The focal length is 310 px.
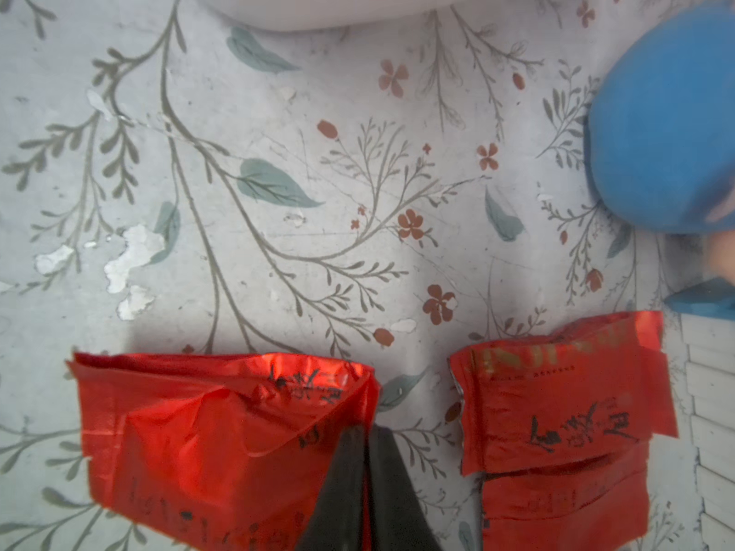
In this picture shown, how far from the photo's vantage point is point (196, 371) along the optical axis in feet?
0.347

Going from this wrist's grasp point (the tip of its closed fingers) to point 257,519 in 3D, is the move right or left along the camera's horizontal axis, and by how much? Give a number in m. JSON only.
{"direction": "left", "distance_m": 0.034}

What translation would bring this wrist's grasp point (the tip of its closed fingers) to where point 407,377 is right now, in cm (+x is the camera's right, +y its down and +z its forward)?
(1.8, -0.7, 4.2)

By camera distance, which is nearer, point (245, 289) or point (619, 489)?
point (245, 289)

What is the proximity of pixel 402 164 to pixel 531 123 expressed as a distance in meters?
0.073

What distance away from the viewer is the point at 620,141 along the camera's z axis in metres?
0.130

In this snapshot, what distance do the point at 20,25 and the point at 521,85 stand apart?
19.1 centimetres

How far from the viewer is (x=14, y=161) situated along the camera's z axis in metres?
0.095

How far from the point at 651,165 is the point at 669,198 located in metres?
0.014

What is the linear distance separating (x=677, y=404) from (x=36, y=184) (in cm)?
32.7

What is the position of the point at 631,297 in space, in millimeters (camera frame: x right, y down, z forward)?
(150, 11, 176)

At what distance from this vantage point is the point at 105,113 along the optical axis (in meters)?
0.101

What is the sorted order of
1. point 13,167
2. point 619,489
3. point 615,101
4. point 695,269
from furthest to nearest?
point 695,269 → point 619,489 → point 615,101 → point 13,167

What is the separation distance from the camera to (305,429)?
102 mm

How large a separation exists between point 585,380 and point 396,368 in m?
0.080

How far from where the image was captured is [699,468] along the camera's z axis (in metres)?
0.198

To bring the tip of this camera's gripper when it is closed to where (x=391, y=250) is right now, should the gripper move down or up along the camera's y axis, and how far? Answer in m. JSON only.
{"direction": "up", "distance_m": 0.059}

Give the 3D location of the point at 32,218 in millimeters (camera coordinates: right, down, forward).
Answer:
(-107, -17, 97)

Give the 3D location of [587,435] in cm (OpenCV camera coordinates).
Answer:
(9.6, 6.5, 13.7)

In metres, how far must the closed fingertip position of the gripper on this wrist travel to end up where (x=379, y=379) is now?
0.039

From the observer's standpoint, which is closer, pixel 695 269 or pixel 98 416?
pixel 98 416

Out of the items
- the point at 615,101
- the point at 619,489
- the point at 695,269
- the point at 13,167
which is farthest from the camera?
the point at 695,269

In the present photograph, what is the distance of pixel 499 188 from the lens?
0.482 feet

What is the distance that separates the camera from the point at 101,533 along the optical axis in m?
0.107

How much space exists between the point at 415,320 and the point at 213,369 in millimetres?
82

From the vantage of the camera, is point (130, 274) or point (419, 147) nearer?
point (130, 274)

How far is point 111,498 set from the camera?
101 mm
